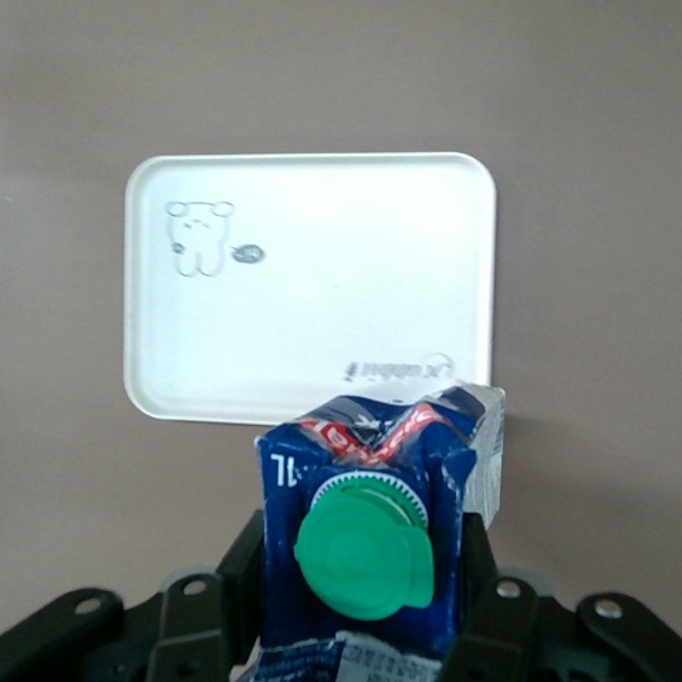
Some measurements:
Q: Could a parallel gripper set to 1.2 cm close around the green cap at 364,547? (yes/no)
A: no
